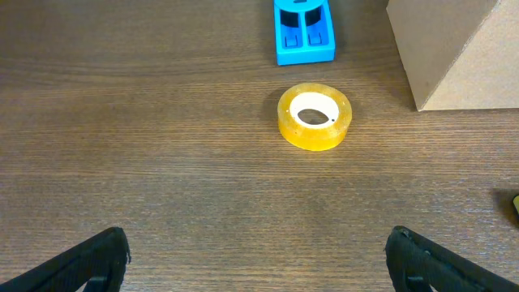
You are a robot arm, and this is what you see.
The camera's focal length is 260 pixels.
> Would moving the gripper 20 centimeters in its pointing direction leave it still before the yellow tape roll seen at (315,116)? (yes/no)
No.
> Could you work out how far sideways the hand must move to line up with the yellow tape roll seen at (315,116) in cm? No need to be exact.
Right by 5 centimeters.
